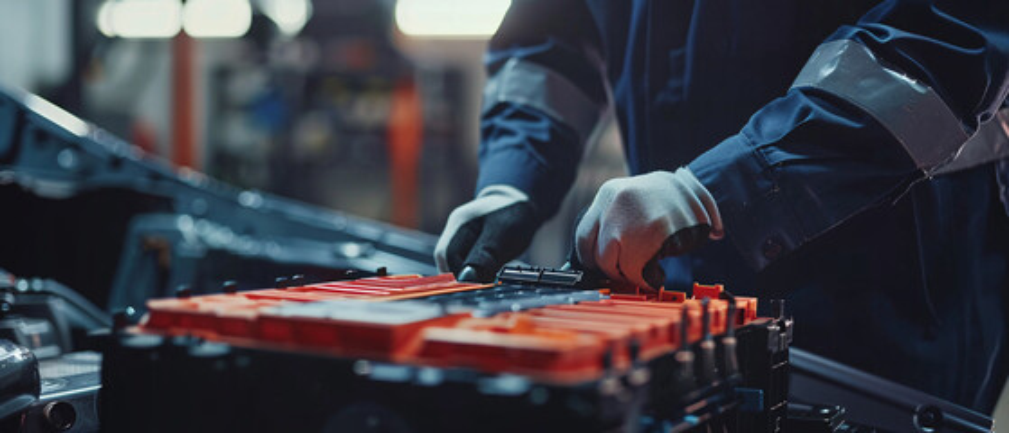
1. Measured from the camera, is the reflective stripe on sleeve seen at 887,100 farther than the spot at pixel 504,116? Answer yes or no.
no
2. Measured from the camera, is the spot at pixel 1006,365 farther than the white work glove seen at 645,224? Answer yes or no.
yes
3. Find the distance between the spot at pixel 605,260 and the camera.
The camera is 45.6 inches from the spot at pixel 605,260.
